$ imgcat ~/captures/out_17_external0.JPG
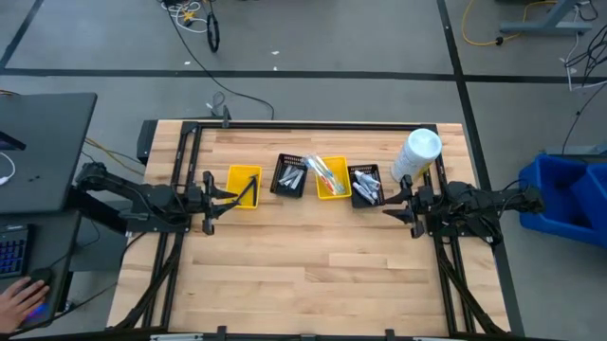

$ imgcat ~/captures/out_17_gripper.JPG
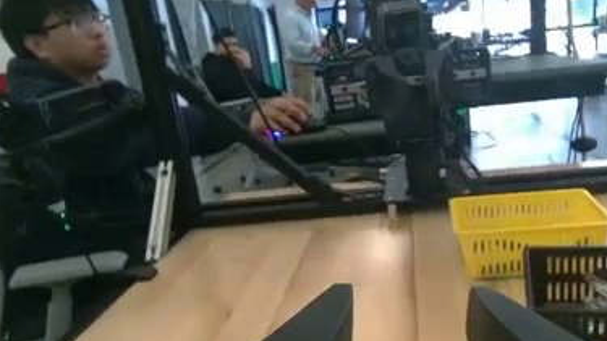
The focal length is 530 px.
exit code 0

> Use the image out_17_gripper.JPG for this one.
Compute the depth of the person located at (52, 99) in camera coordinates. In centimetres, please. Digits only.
85.8
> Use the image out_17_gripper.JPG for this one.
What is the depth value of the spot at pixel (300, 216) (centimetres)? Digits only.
79.1
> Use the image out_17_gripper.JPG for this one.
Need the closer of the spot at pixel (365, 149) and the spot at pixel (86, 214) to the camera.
spot at pixel (86, 214)
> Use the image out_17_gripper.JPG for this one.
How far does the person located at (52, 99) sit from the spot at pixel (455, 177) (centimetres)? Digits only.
62.0
